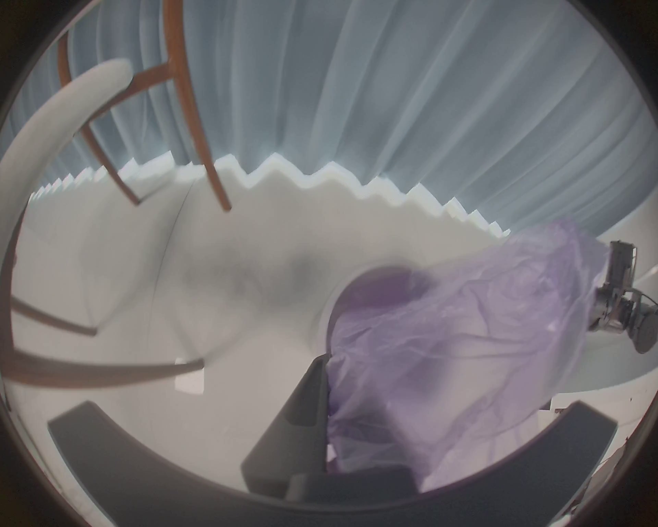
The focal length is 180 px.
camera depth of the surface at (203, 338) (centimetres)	33.4
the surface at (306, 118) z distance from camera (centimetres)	36.2
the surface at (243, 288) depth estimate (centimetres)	39.8
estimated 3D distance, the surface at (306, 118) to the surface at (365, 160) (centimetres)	20.9
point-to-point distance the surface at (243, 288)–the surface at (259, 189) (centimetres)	29.7
